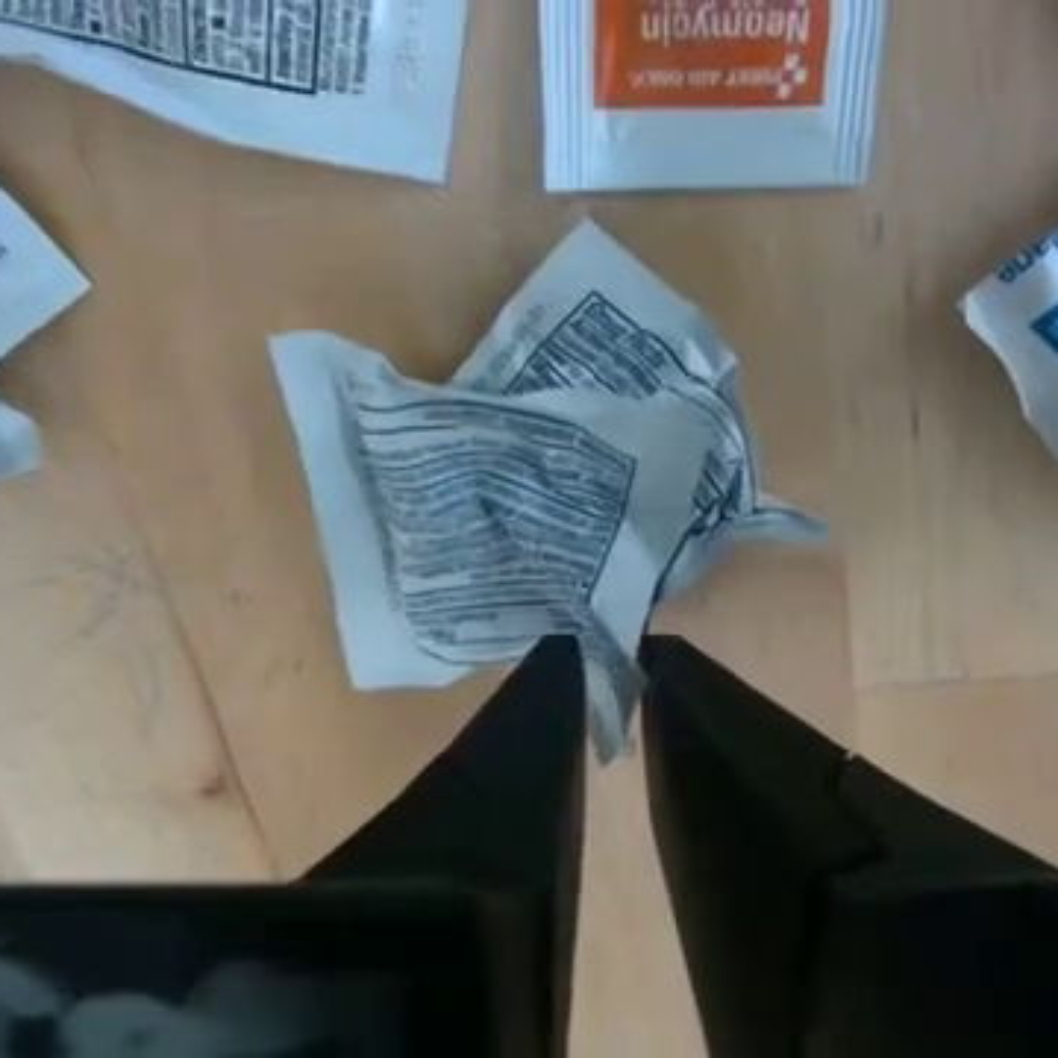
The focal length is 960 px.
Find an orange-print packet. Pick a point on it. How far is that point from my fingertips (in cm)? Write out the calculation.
Where the fingertips would meet: at (633, 690), depth ≈ 10.9 cm
Orange-print packet: at (709, 72), depth ≈ 8.9 cm
Forward = object depth - fingertip depth = 8.9 - 10.9 = -2.0 cm
Right of the fingertips ≈ 0.5 cm
Down from the fingertips ≈ -6.1 cm
Distance = √(forward² + right² + down²) = √((-2.0)² + 0.5² + (-6.1)²) = 6.4 cm
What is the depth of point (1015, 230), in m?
0.092
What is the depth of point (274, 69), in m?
0.093
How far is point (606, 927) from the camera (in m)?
0.147
